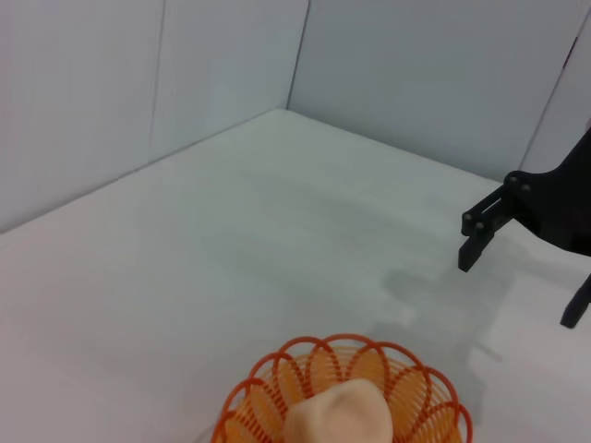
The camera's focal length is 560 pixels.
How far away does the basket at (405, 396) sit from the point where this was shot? 367 mm
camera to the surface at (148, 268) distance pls 475 mm
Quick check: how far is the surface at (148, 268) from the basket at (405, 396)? 234 mm
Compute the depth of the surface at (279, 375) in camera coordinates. 343 mm
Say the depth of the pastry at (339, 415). 308 mm
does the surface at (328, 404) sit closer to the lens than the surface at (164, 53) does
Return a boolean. true
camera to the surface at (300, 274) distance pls 518 mm
